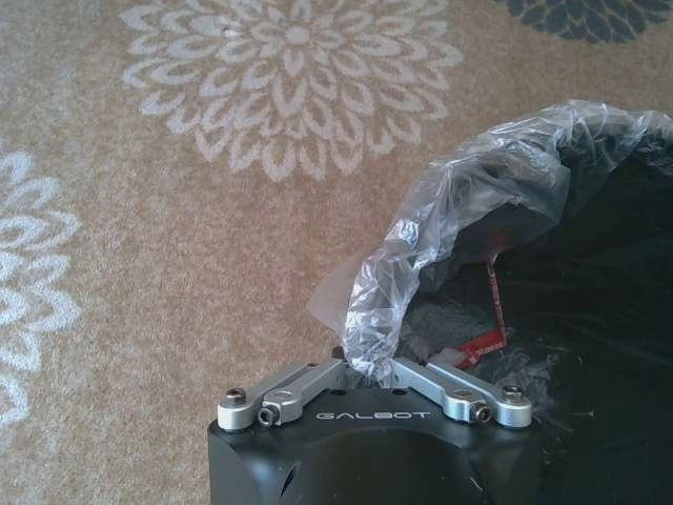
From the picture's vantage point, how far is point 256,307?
0.44m

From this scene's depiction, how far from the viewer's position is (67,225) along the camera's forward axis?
17.62 inches

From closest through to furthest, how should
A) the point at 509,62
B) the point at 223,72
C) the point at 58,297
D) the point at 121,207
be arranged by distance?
the point at 58,297 < the point at 121,207 < the point at 223,72 < the point at 509,62

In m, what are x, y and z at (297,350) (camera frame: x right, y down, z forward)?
(-0.043, 0.096, 0.432)

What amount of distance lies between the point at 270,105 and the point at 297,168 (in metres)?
0.09

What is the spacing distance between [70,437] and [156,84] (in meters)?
0.41

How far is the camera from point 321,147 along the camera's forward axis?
19.93 inches

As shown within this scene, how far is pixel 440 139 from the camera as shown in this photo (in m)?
0.53

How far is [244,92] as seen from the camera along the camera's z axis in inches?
20.46

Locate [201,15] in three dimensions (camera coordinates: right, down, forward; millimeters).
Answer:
(-184, -327, 550)

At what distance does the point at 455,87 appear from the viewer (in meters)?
0.55

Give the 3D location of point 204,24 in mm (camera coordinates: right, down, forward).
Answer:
(-178, -312, 545)

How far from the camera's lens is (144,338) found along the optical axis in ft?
1.38

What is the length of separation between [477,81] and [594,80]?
6.86 inches

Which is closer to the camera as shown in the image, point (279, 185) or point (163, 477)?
point (163, 477)

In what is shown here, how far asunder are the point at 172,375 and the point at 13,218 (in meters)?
0.25

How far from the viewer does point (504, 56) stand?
22.76 inches

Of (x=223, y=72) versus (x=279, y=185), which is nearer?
(x=279, y=185)

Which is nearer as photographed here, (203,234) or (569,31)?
(203,234)

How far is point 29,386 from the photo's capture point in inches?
15.65

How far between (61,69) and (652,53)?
31.97 inches

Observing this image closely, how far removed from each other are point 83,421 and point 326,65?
1.618 ft

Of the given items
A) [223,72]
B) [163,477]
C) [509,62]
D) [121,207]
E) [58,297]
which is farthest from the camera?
[509,62]
